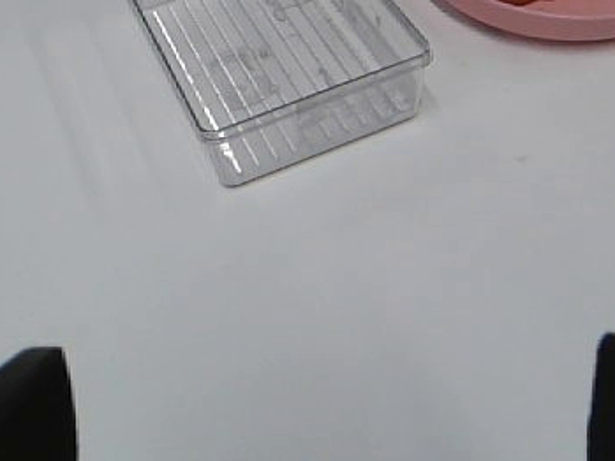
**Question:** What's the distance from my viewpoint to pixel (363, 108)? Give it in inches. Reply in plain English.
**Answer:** From the viewpoint of this photo, pixel (363, 108) is 18.5in away.

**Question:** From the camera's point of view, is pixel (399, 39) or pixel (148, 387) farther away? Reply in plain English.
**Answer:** Between pixel (148, 387) and pixel (399, 39), the greater distance from the camera belongs to pixel (399, 39).

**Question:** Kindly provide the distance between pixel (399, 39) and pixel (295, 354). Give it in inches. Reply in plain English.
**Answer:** distance from pixel (399, 39) to pixel (295, 354) is roughly 7.6in

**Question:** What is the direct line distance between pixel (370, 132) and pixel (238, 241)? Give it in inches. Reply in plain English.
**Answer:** The real-world distance between pixel (370, 132) and pixel (238, 241) is approximately 4.0in.

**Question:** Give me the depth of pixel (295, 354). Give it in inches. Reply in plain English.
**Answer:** Along the camera's viewing axis, pixel (295, 354) is 16.1in out.

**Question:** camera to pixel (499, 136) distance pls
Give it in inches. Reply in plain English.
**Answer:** From the viewpoint of this photo, pixel (499, 136) is 19.0in away.

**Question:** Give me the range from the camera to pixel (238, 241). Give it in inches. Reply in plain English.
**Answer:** The depth of pixel (238, 241) is 17.8in.

